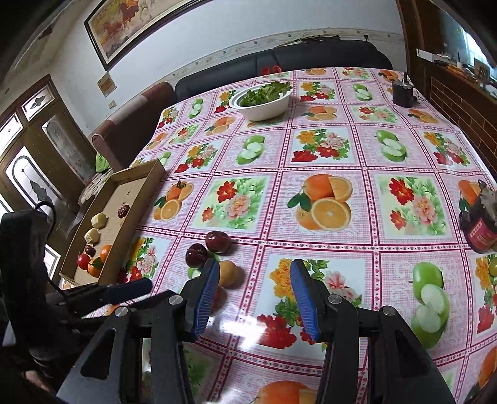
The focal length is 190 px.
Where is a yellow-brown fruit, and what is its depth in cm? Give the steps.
Location: (230, 273)
Edges: (228, 287), (229, 260)
Size in the image = sqrt((229 - 228)^2 + (287 - 260)^2) = 27 px
Real size ≈ 2.7 cm
Depth = focal length * real size / size in the image = 190 * 2.7 / 27 = 19.0 cm
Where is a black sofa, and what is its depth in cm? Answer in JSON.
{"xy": [281, 62], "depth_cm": 107.3}
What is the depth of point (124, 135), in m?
1.162
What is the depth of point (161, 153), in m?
0.459
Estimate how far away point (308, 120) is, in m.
0.344
